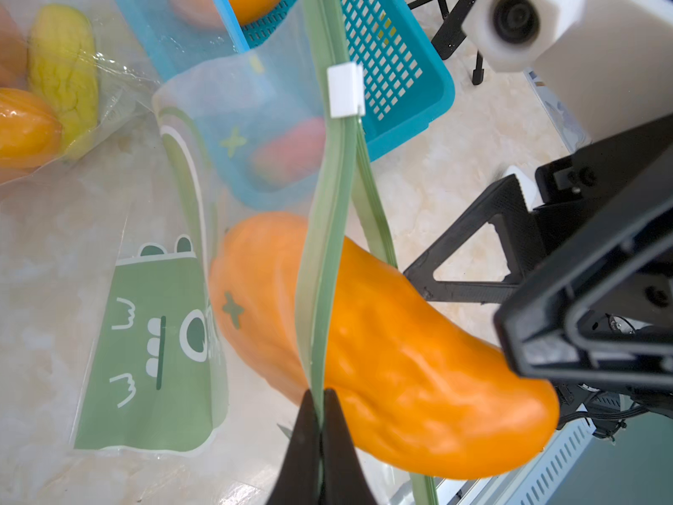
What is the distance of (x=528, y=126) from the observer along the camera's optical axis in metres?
0.502

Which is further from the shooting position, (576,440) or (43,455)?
(576,440)

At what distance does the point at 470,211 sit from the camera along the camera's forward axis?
0.479 feet

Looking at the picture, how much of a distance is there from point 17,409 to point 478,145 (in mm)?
607

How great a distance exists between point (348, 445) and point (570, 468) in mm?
500

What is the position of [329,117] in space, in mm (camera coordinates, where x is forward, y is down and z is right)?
(83, -37, -2)

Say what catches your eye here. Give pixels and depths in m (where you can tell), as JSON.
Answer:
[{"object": "green zipper strip", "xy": [328, 219]}, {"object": "zip-top bag", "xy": [153, 341], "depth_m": 0.260}]

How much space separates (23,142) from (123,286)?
13.0 cm

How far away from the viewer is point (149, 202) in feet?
0.921

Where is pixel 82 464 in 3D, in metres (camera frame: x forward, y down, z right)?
(0.230, 0.167, -0.215)

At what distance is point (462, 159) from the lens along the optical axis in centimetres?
43.8

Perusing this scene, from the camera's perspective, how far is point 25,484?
216 millimetres

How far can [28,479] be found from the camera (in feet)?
0.712

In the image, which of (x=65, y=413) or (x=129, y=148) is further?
(x=129, y=148)

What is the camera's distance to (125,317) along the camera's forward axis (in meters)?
0.257

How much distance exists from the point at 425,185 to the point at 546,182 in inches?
10.56

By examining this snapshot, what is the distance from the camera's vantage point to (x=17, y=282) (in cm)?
23.5

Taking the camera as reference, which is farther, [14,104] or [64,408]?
[64,408]
